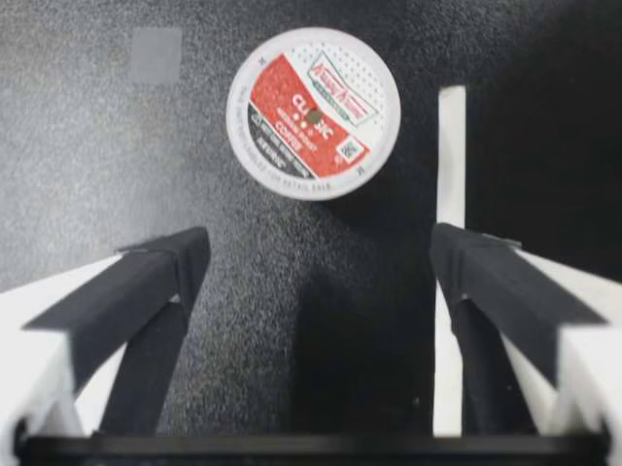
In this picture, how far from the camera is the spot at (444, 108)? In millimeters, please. The spot at (444, 108) sits about 213 millimeters away.
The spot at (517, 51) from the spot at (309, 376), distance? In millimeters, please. Close to 132 millimeters.
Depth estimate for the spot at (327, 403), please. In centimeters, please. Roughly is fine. 20 centimeters.
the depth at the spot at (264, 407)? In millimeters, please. Approximately 206 millimeters.
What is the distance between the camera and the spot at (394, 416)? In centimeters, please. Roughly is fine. It's about 20 centimeters away.
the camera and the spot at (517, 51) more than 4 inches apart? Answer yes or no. Yes.
